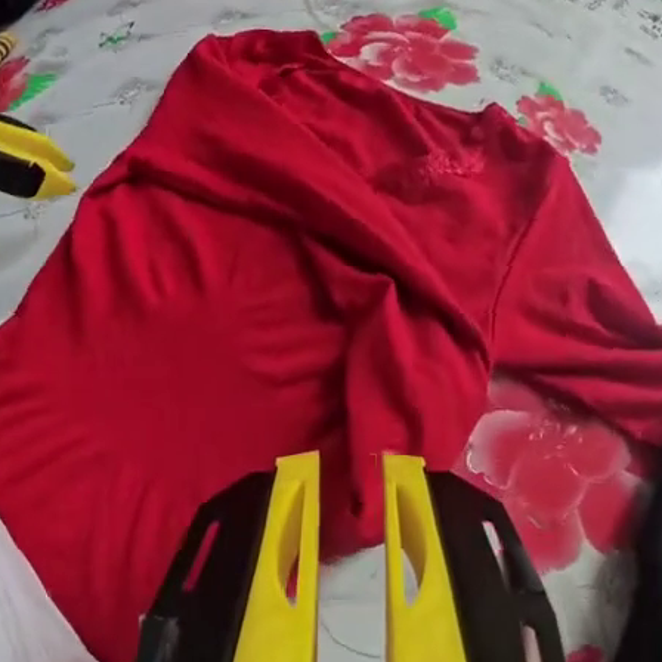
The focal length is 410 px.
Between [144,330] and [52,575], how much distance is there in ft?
0.594

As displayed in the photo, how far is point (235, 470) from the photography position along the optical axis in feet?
0.772

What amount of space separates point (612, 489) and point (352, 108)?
33.9 cm

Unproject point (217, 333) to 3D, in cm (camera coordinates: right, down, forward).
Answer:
(-7.2, -0.1, 26.6)

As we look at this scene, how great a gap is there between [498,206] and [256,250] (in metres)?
0.170

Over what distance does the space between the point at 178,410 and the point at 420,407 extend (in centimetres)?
14.9

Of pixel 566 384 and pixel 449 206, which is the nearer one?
pixel 566 384

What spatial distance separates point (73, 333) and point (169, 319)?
0.077m

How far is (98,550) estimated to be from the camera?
21.7 centimetres

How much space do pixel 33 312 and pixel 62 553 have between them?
18.1cm

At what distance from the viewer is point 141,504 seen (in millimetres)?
229

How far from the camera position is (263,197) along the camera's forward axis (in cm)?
30.0

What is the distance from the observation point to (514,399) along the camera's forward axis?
0.243 metres

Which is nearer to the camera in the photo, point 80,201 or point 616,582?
point 616,582

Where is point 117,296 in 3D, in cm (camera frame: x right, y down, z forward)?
(-15.0, -3.2, 28.0)

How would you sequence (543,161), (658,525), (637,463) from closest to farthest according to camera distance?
(658,525)
(637,463)
(543,161)

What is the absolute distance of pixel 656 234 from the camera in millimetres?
289

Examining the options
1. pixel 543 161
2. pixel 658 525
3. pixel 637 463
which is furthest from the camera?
pixel 543 161

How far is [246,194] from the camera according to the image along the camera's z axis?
302 millimetres

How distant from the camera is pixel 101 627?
19.8cm

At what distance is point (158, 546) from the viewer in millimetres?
219

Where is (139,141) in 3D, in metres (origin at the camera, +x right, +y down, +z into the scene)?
(-0.154, -0.168, 0.325)

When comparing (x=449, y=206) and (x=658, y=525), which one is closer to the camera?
(x=658, y=525)
